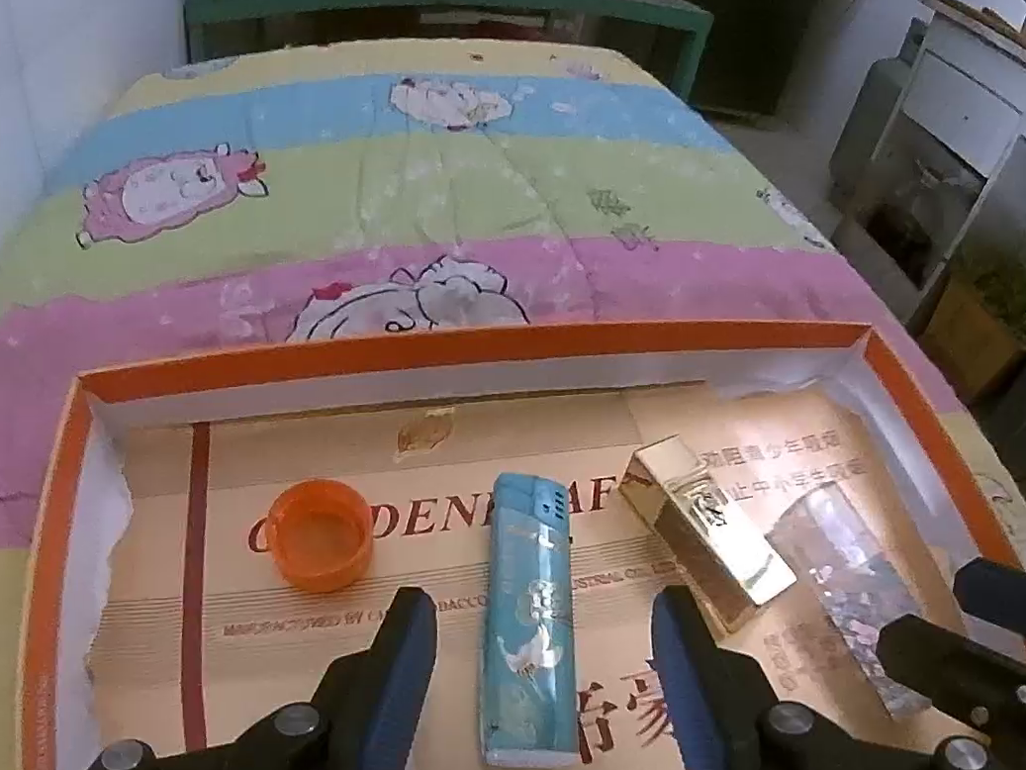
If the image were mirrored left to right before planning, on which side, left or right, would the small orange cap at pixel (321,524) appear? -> Right
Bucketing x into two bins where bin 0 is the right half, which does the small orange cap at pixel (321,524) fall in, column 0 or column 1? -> Column 1
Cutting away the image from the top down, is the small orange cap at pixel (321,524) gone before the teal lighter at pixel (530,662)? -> Yes
